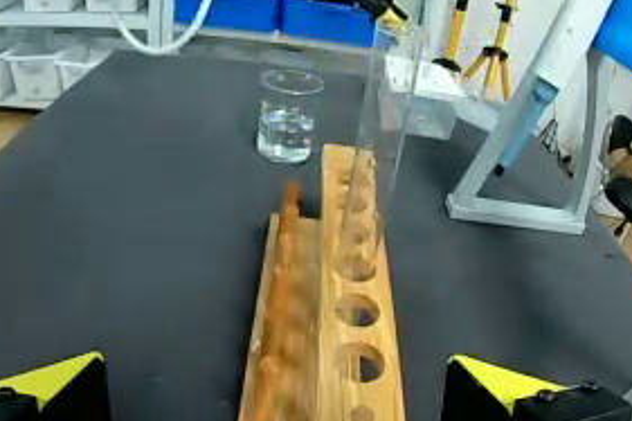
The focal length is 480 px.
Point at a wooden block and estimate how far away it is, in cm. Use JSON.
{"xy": [356, 388], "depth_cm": 17.7}
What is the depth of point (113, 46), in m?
2.109
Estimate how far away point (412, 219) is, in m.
0.436
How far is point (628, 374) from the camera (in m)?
0.281
